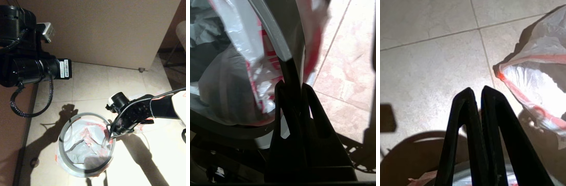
**Question:** From this vantage point, how far off is the point at (x=515, y=76)? Roughly is fine.
**Answer:** Around 28 in

**Question:** Determine whether the point at (x=541, y=110) is positioned at a distance of less than 56 in from the camera. (yes/no)
**Answer:** Yes

**Question:** Need depth of the point at (x=500, y=14) from the camera. Roughly is fine.
**Answer:** Around 28 in

**Question:** For this image, is the point at (x=455, y=21) less than 50 in away from the camera? (yes/no)
**Answer:** Yes

